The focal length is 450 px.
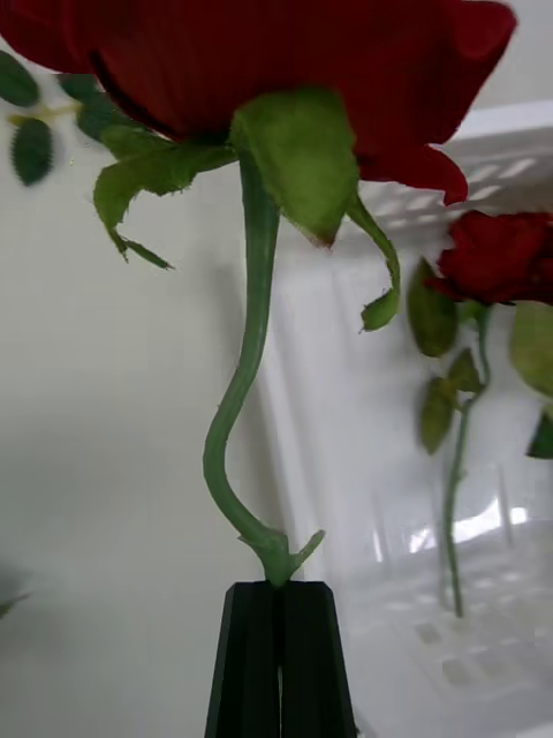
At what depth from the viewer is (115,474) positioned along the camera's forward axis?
0.342m

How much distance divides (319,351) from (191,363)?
0.319 feet

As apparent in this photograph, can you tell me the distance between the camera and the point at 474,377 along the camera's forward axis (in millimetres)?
330

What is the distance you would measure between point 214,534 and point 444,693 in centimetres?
18.8

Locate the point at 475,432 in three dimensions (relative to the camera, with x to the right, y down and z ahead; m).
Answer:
(0.164, 0.050, 0.361)

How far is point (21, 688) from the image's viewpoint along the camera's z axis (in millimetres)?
344

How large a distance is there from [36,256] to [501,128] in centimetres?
30.9

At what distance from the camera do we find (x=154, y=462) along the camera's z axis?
345 mm

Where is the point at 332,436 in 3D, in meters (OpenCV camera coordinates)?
(0.047, 0.051, 0.349)

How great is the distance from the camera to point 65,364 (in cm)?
33.4

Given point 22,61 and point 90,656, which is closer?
point 22,61

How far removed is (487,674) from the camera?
303mm

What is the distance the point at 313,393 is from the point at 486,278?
14.3 cm

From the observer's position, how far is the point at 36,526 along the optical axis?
33.8 centimetres

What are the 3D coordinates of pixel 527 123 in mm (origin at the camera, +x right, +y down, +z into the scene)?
(137, -132, 239)

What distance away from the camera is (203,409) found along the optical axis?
1.139 ft

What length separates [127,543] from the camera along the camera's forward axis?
34.7 centimetres

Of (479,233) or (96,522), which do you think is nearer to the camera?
(479,233)

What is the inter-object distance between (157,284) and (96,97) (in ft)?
0.451

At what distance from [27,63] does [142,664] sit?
0.451 metres

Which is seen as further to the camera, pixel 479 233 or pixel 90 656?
pixel 90 656
